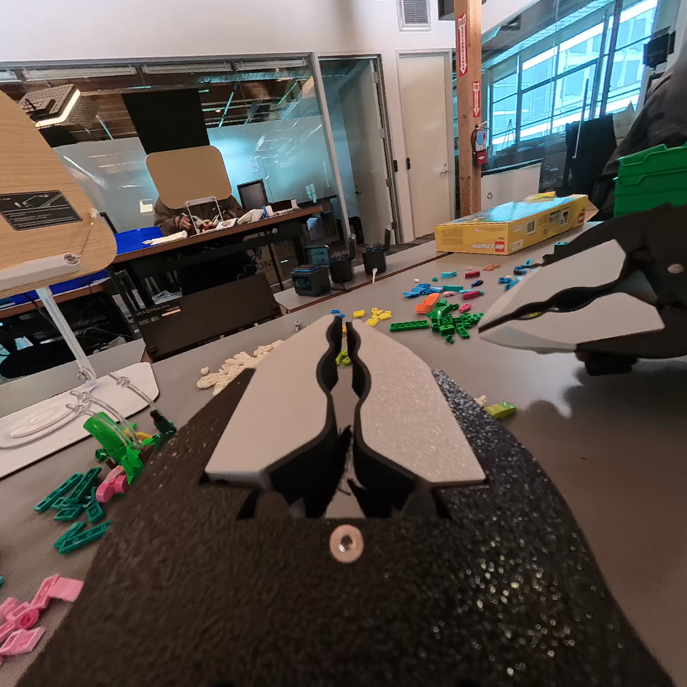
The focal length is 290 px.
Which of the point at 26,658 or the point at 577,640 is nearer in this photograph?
the point at 577,640

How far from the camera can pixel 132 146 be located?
2993 mm

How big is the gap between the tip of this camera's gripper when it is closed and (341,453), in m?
0.11

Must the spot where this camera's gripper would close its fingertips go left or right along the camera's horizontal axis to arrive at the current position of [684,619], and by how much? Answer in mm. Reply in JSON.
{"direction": "right", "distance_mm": 127}

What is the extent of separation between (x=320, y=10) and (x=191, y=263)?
3731mm

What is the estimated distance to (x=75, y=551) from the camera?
186 mm

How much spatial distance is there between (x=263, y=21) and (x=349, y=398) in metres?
4.49

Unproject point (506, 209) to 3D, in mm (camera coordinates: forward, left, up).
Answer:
(680, -384, 317)

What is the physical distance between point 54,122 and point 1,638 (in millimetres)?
1661

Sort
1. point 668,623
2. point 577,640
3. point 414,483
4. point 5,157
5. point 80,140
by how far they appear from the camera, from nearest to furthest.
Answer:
point 577,640 → point 414,483 → point 668,623 → point 5,157 → point 80,140

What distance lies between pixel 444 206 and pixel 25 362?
5.37 metres

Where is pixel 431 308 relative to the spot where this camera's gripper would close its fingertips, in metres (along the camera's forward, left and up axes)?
(0.261, -0.123, 0.039)

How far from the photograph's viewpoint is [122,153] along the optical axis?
296.5cm

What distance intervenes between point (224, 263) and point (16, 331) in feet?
3.23

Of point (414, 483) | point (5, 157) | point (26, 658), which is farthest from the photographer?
point (5, 157)

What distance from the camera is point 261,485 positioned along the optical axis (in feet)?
0.20

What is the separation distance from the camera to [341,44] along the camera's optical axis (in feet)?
11.25

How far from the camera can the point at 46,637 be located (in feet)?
0.48

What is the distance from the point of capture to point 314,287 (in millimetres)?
575

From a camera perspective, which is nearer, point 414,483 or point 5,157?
point 414,483

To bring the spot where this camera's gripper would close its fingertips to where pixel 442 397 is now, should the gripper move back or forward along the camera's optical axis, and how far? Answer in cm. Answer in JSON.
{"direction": "back", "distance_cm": 5.9}

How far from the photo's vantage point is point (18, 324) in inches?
52.38

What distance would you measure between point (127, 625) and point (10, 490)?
0.35 m

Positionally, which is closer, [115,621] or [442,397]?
[115,621]

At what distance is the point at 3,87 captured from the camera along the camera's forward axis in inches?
99.62

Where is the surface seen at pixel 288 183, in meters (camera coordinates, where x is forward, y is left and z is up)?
(3.819, 0.723, 2.117)

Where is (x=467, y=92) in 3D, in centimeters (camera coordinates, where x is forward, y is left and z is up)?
(298.0, -128.6, 259.9)
